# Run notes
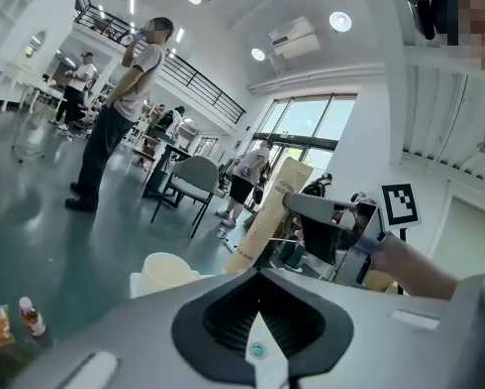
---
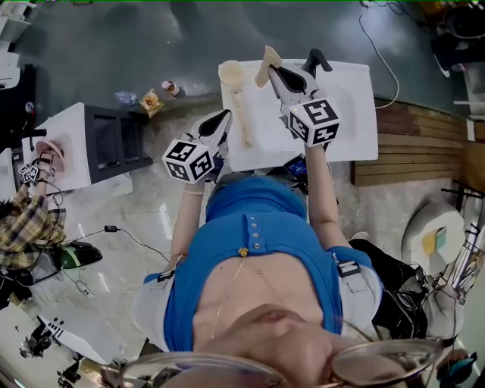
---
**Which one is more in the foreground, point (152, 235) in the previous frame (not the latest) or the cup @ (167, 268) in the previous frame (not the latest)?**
The cup @ (167, 268) in the previous frame (not the latest)

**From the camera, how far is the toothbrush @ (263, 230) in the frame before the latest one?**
0.2 metres

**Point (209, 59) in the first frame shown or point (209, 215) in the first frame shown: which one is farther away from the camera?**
Point (209, 59) in the first frame shown

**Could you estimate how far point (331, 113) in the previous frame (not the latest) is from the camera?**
3.6 metres

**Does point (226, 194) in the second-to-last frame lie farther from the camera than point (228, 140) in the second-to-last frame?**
No

